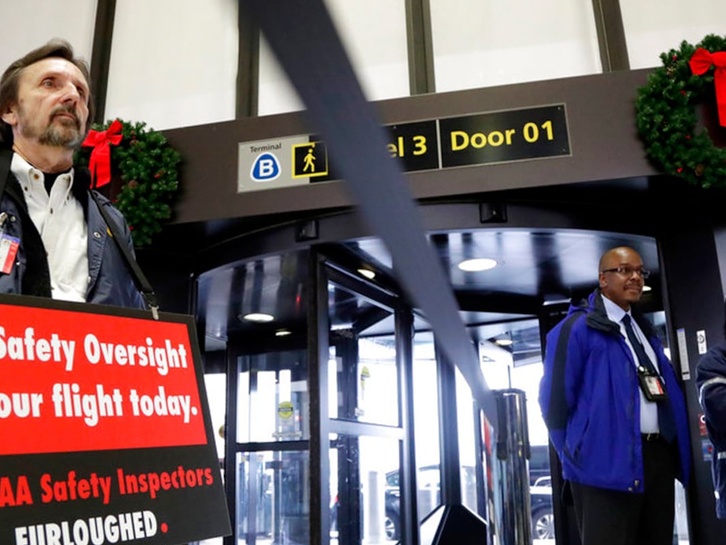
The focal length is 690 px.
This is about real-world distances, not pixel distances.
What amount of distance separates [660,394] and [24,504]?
211 cm

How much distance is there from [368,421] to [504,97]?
1817mm

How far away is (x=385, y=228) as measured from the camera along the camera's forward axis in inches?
18.6

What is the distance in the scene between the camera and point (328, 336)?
11.3 feet

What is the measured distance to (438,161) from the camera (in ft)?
10.5

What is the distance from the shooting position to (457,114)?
3228mm

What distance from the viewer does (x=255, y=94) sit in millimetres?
3964

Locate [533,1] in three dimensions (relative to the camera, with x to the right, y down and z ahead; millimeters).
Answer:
(911, -1445, 3737)

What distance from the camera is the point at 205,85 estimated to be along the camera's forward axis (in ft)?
13.3

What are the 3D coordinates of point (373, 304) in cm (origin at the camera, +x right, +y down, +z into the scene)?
(6, 18, 395)

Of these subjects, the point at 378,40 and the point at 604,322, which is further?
the point at 378,40

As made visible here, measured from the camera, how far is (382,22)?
3.90 m

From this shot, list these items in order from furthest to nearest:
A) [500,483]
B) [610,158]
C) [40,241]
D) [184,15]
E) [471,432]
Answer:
[471,432] > [184,15] > [610,158] > [500,483] > [40,241]

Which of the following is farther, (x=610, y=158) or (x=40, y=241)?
(x=610, y=158)

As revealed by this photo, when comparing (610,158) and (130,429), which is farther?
(610,158)

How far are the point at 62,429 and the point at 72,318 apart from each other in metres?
0.13

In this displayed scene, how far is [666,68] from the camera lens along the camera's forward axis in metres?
3.03

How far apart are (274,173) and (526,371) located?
3092 mm

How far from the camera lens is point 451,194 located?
318 centimetres

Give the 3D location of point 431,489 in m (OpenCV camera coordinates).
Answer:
(0.49, 1.56, 4.97)

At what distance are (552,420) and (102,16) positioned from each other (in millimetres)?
3728

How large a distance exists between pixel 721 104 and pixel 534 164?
772 mm

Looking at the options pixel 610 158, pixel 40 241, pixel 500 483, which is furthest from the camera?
pixel 610 158
